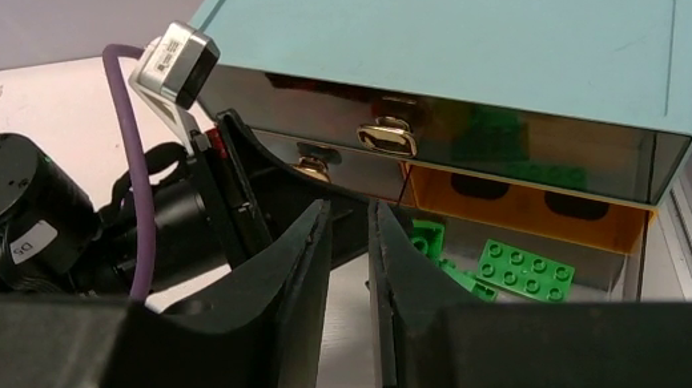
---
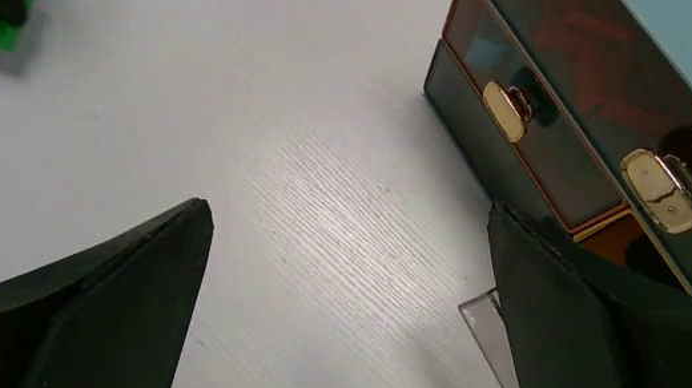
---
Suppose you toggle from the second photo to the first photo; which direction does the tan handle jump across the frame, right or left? left
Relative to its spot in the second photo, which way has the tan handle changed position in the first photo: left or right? left
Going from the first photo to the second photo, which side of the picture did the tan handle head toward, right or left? right
